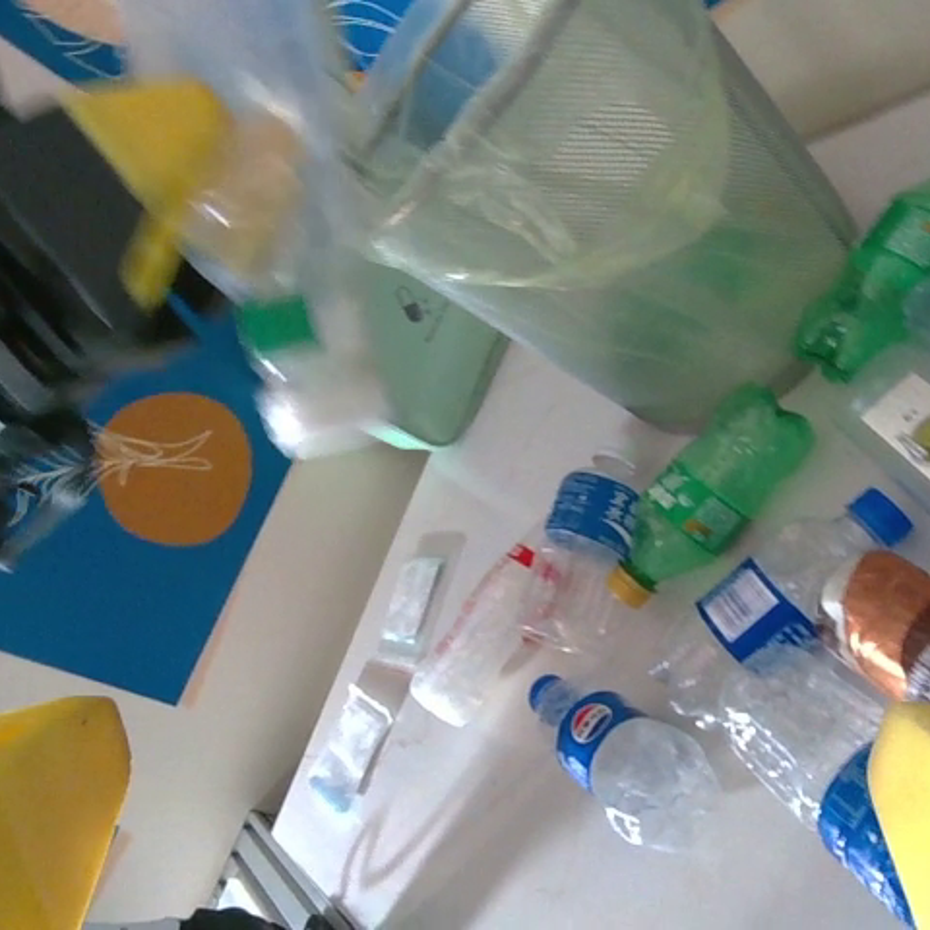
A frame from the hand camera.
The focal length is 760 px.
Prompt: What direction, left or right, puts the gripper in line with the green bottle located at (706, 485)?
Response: right

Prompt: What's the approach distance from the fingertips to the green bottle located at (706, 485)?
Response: 33.6 cm

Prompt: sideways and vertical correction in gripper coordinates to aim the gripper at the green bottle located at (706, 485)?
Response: right by 12.6 cm; down by 14.5 cm

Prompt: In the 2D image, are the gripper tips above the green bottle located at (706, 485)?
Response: no

